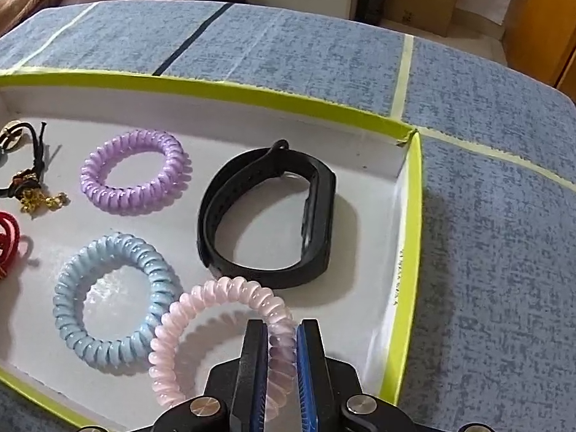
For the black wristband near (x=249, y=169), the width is 5.2 cm.
